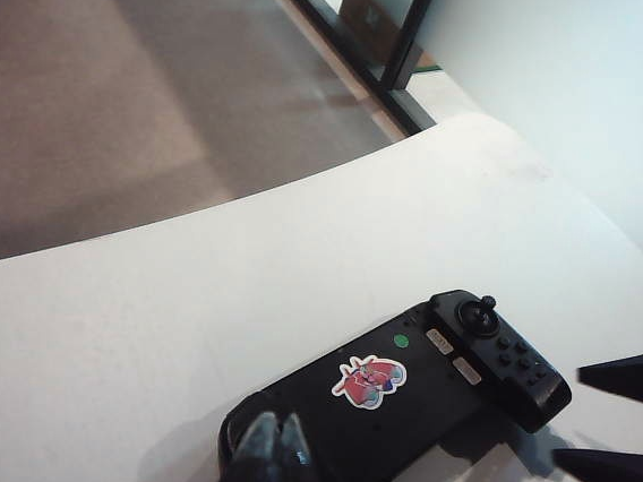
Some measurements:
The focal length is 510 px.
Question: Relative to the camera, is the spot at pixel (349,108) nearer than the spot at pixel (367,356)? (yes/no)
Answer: no

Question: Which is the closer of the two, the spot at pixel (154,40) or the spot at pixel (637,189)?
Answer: the spot at pixel (637,189)

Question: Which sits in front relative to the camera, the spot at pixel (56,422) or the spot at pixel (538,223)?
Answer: the spot at pixel (56,422)

